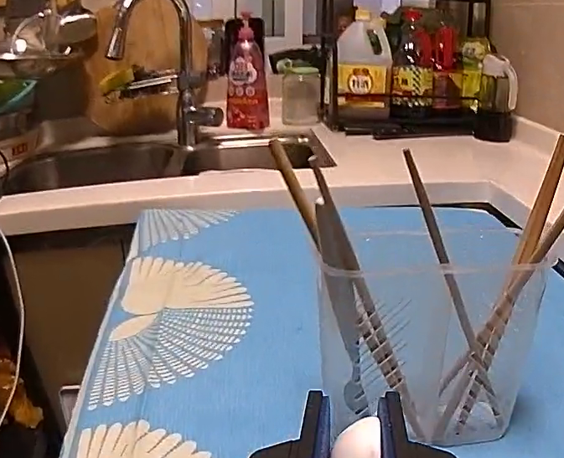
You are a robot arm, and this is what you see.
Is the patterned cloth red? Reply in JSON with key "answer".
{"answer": "no"}
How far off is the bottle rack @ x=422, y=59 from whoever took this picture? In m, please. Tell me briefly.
About 1.118 m.
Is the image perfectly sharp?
No, the image looks somewhat soft and grainy.
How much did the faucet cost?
I can't tell the faucet's price from the photo.
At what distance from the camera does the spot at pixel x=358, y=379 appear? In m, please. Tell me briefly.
It's 0.327 m away.
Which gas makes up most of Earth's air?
Nitrogen
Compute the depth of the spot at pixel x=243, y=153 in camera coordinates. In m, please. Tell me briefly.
Roughly 1.143 m.
